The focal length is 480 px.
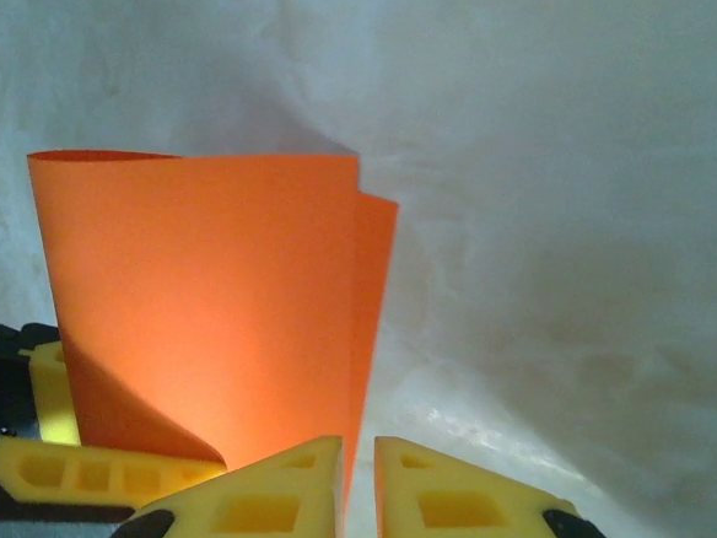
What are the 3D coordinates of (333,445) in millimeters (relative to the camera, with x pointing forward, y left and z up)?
(83, 4, -31)

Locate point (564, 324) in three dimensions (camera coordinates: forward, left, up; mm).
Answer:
(91, -39, -11)

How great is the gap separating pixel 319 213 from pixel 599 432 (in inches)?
3.01

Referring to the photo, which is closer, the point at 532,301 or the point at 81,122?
the point at 532,301

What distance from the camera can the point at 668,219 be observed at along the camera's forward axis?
0.078 metres

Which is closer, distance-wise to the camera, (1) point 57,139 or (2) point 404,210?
(2) point 404,210

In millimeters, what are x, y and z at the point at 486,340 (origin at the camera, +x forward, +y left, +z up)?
(102, -27, -15)

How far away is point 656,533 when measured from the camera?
0.282ft

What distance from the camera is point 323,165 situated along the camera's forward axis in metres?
0.118

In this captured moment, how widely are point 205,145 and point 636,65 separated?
0.401ft

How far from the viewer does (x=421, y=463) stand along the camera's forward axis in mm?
78

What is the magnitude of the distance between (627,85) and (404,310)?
0.063 meters

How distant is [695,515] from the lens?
0.267ft

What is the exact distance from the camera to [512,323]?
0.098 metres

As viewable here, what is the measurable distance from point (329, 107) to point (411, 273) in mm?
46

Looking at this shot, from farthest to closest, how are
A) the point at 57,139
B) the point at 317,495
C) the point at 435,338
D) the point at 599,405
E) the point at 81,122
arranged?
the point at 57,139 → the point at 81,122 → the point at 435,338 → the point at 599,405 → the point at 317,495

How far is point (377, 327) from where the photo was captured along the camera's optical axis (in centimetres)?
12.1

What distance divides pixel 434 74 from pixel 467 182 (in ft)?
0.078

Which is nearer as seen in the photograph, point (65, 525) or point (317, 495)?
point (317, 495)

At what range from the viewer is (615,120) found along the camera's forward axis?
81 mm

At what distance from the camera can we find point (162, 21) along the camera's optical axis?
16.1cm

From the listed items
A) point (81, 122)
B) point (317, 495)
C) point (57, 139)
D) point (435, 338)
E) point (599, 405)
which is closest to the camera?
point (317, 495)
